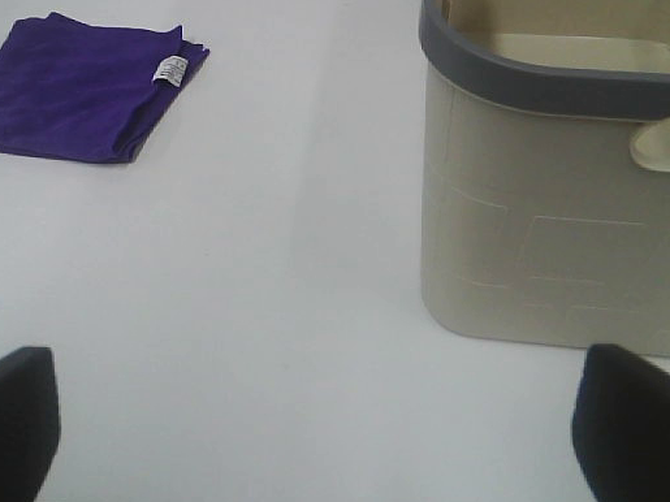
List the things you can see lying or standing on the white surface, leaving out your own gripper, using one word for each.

Cloth, bin

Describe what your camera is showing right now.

A folded purple cloth and a beige plastic bin with a dark grey rim sit on a white surface, with two black gripper fingertips at the lower edges of the view.

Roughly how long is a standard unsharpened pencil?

A standard unsharpened pencil is about 19 centimetres long.

Along the viewing direction, how far away is the folded towel @ x=63, y=91? (in millimeters) Tell me briefly.

Estimated at 544 millimeters.

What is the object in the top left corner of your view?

It is a folded purple cloth with a small white tag.

